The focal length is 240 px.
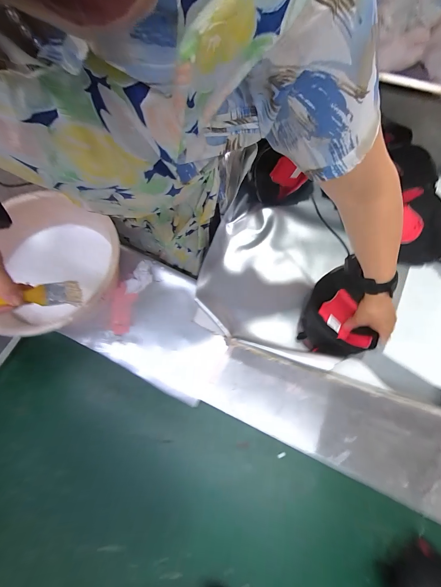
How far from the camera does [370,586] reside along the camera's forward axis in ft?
1.507

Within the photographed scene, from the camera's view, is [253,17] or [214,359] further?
[214,359]

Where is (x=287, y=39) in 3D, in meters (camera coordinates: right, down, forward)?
(0.048, -0.180, 0.172)

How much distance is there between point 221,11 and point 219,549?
2.423 feet

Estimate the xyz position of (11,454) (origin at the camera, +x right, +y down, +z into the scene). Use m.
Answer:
(-0.451, 0.347, 0.525)

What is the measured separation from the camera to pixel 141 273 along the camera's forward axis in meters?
0.590

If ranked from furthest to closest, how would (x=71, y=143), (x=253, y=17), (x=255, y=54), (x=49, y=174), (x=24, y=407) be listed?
1. (x=24, y=407)
2. (x=49, y=174)
3. (x=71, y=143)
4. (x=255, y=54)
5. (x=253, y=17)

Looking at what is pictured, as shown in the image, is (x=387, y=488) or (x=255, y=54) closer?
(x=255, y=54)

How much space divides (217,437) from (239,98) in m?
0.596

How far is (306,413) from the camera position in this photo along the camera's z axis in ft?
1.733

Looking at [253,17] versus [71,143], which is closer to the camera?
[253,17]

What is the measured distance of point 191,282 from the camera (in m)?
0.609

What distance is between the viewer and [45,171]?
0.863ft

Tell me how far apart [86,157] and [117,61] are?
11.6cm

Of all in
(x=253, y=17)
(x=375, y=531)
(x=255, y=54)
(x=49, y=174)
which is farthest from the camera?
(x=375, y=531)

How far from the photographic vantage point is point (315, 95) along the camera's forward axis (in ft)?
0.683

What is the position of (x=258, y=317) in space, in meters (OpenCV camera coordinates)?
(0.094, 0.060, 0.593)

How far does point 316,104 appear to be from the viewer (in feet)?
0.704

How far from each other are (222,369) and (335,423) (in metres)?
0.269

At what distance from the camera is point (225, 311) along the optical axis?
23.07 inches

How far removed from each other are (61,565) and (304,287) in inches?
28.83

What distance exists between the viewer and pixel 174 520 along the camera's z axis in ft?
1.586

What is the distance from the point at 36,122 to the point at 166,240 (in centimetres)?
41.4
